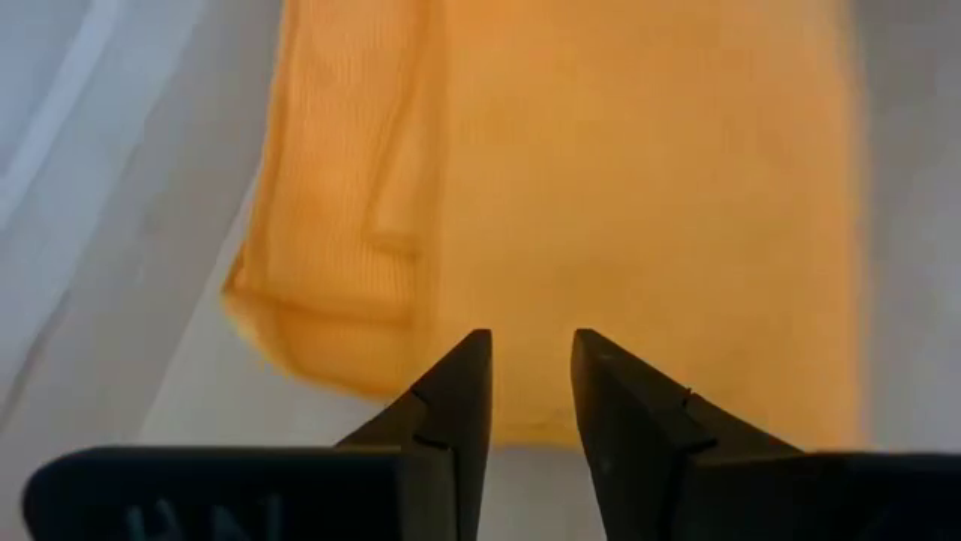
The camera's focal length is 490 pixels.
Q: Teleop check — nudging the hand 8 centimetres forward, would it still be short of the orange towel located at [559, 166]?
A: no
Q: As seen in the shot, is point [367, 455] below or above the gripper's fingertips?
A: below
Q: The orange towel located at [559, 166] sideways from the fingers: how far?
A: right: 1.1 centimetres
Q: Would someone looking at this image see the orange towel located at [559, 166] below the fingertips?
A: no
